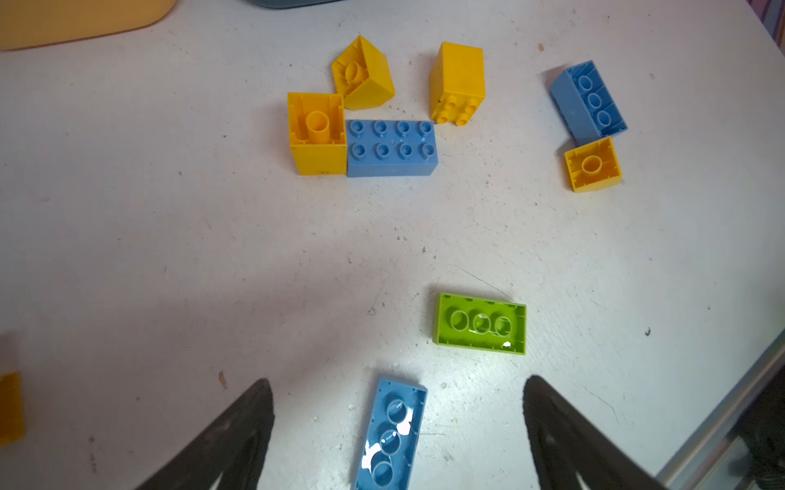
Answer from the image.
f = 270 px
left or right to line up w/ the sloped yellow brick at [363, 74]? Left
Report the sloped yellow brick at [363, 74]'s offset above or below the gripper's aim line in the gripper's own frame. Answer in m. Up: 0.099 metres
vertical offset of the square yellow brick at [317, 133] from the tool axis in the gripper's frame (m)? Up: 0.068 metres
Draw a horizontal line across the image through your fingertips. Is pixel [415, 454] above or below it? Below
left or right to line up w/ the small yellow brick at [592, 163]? Right
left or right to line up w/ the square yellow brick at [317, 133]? Left
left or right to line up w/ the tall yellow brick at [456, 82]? Right
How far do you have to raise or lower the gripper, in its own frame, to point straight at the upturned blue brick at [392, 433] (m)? Down: 0.086 metres
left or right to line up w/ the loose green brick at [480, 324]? Right
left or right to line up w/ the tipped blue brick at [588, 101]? Right
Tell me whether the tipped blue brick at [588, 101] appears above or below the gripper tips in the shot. Above
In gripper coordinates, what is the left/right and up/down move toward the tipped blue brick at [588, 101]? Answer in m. Right: 0.163 metres / up: 0.082 metres
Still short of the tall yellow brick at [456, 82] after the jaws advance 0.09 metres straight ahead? Yep
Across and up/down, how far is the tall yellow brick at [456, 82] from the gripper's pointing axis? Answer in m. Right: 0.046 metres / up: 0.094 metres
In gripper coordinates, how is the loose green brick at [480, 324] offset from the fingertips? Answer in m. Right: 0.062 metres / down: 0.047 metres / forward: 0.085 metres
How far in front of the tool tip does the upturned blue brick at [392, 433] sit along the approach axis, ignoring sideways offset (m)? About 0.039 metres
